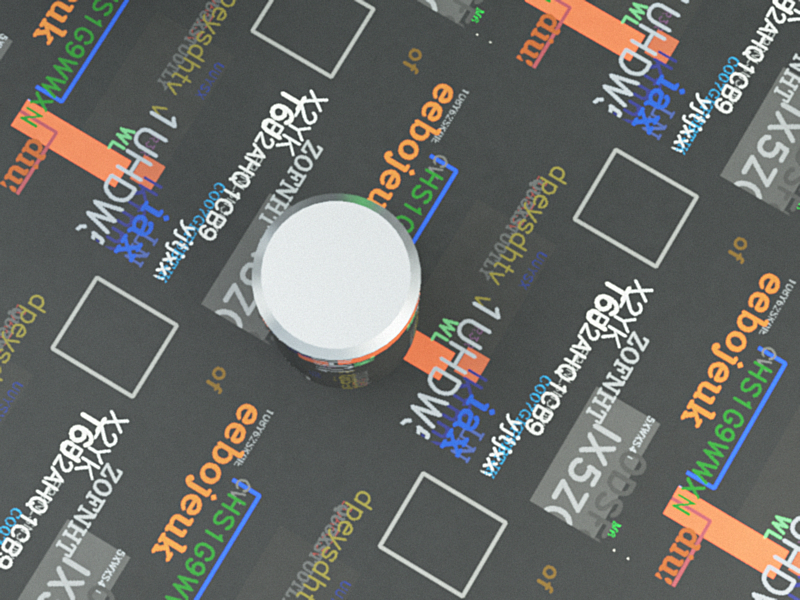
Camera distance of point (22,131)? 85.6 cm.
Tell which is farther away: point (606,286) or the can seen at (338,289). Point (606,286).
Note to self: check how much farther point (166,491) is from the camera than point (358,320). 11.2 cm.
